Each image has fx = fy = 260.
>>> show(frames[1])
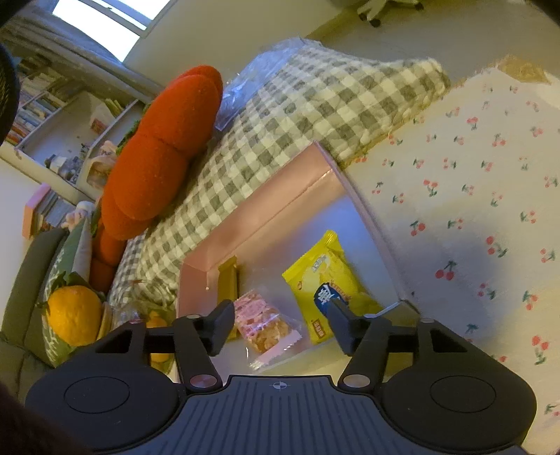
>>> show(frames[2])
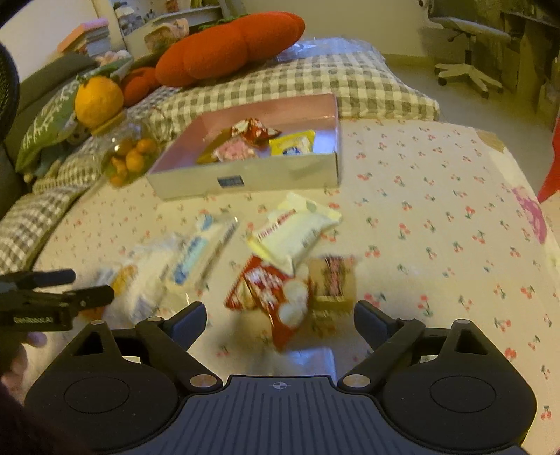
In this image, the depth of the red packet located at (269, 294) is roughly 17.8 centimeters.
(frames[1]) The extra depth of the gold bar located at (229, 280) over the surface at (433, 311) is 16.3 centimeters.
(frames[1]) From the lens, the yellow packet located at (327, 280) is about 20.0 centimeters away.
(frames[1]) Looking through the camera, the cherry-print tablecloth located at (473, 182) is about 16.7 centimeters away.
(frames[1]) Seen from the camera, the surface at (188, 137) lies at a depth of 34.6 centimeters.
